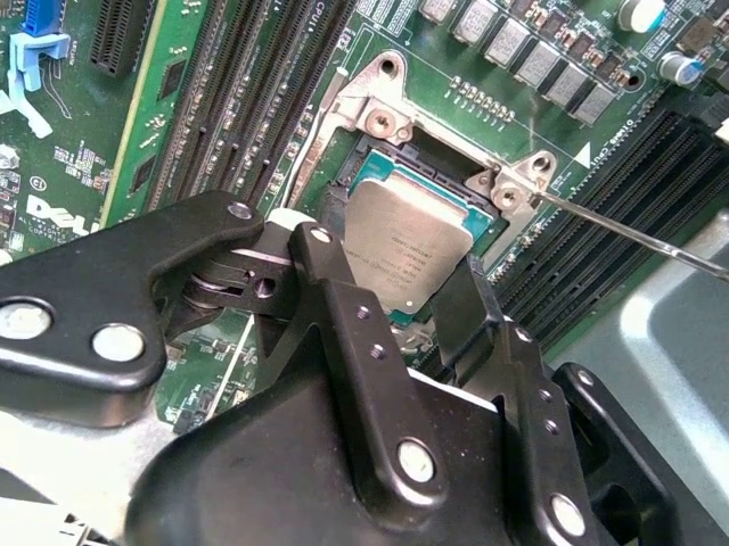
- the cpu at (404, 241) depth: 15 centimetres
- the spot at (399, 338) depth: 18 centimetres
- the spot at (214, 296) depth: 10 centimetres
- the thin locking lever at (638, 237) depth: 10 centimetres
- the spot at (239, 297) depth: 11 centimetres
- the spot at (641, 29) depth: 11 centimetres
